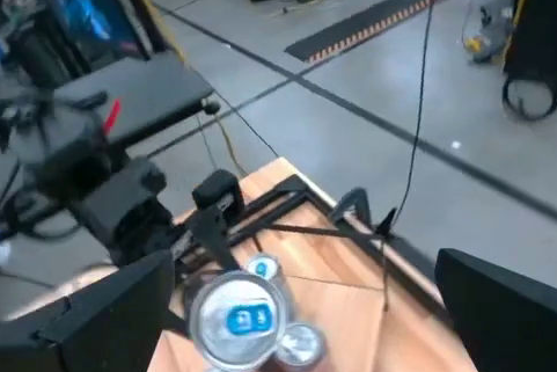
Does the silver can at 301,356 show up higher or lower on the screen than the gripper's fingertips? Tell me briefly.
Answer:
In the image, the silver can at 301,356 appears lower than the gripper's fingertips.
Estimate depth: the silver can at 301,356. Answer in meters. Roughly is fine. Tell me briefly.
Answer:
Somewhere near 0.43 meters.
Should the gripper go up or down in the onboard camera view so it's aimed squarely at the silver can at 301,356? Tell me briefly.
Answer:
It's down.
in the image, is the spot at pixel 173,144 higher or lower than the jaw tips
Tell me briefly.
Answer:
The spot at pixel 173,144 is higher in the image.
